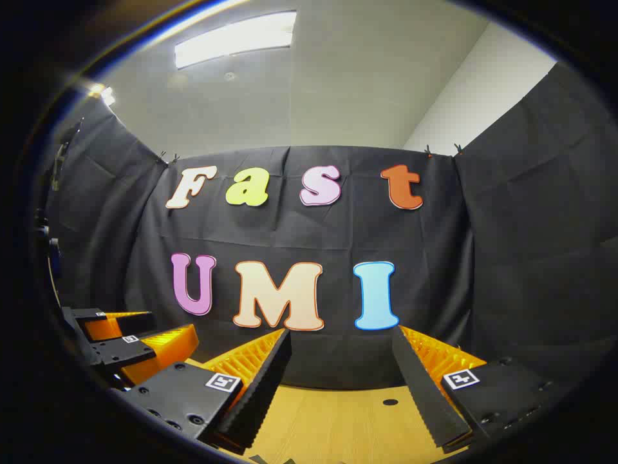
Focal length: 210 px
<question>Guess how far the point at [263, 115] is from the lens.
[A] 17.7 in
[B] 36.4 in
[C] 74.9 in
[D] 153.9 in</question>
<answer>C</answer>
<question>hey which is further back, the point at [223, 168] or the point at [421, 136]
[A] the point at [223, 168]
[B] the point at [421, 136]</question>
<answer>B</answer>
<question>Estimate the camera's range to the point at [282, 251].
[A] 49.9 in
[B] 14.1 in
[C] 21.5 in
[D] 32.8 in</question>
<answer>D</answer>
